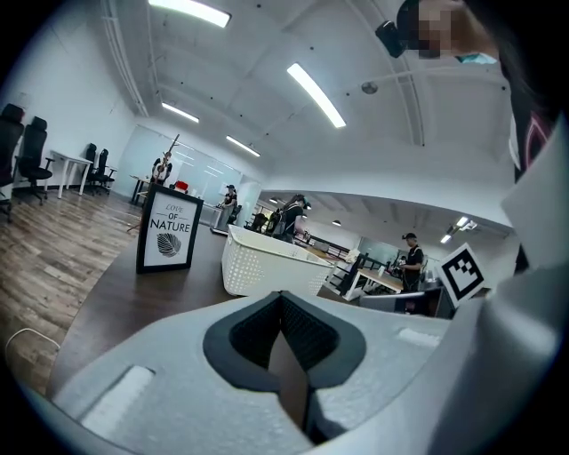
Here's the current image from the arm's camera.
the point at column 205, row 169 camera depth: 4.25 m
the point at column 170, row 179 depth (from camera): 3.61 m
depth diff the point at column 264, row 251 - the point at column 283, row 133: -3.22 m
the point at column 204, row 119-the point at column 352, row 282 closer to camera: the point at column 352, row 282
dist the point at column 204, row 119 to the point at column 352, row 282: 6.43 m
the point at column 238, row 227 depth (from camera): 0.52 m
